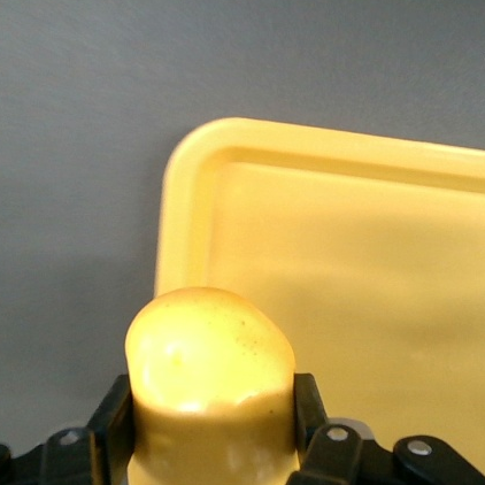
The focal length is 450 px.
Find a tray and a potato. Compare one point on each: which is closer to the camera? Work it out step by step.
Tray: at (425, 310), depth ≈ 27.4 cm
Potato: at (207, 356), depth ≈ 13.4 cm
Compare the depths: 13.4 < 27.4
Closer: potato
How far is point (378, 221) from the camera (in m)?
0.26
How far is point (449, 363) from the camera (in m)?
0.28
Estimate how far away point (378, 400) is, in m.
0.29
